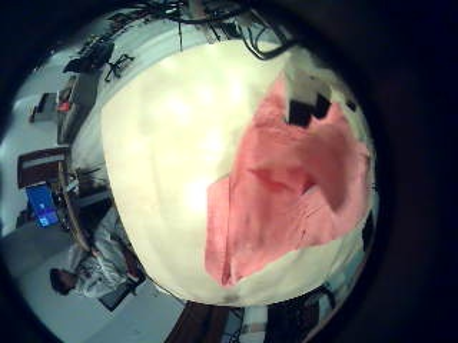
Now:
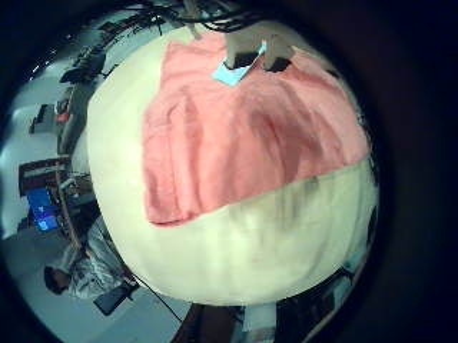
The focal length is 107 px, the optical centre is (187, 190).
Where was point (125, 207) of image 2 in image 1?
[165, 244]
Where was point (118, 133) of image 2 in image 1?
[160, 179]
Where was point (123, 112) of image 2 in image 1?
[168, 156]
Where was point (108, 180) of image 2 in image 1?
[143, 217]
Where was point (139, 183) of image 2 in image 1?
[187, 234]
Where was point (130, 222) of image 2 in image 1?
[169, 254]
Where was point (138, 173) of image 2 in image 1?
[187, 226]
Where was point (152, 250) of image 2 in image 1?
[186, 274]
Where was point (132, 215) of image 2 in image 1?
[173, 251]
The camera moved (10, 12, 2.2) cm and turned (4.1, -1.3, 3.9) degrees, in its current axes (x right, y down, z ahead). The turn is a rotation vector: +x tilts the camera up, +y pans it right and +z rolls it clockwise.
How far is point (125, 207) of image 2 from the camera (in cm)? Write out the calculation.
Match in image 1: (165, 244)
Lens distortion: too large to triangulate
Estimated depth ≈ 22.0 cm
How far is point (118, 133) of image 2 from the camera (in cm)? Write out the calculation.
Match in image 1: (160, 179)
Lens distortion: too large to triangulate
Estimated depth ≈ 18.8 cm
